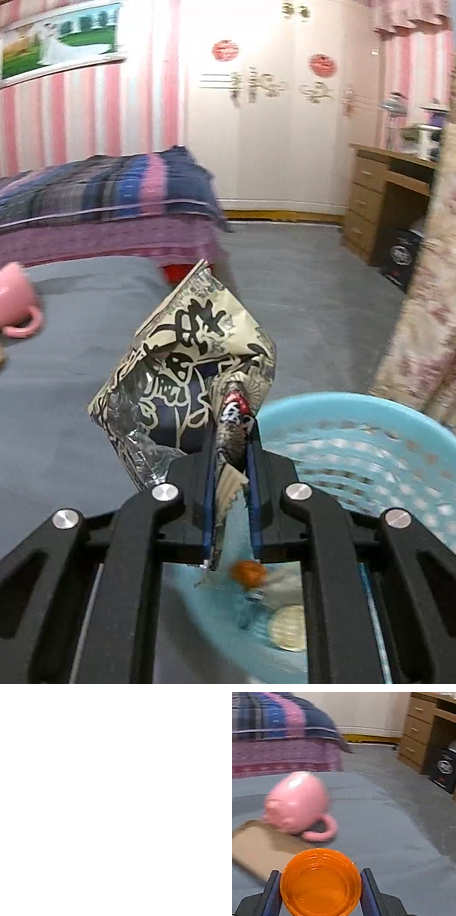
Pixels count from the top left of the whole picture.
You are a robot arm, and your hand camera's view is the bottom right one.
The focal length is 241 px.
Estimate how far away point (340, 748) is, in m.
1.114
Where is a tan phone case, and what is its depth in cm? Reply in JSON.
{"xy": [261, 848], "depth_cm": 30.4}
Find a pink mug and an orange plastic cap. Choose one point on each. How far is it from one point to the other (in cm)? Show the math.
Pink mug: at (299, 808), depth: about 30.9 cm
Orange plastic cap: at (321, 887), depth: about 11.9 cm
Gap across the image: about 5.5 cm
Depth gap = 30.9 - 11.9 = 19.0 cm
Straight-line distance = sqrt(gap across the image^2 + depth gap^2) = sqrt(5.5^2 + 19.0^2) = 19.8 cm
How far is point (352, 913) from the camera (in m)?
0.235
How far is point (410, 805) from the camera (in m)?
1.504
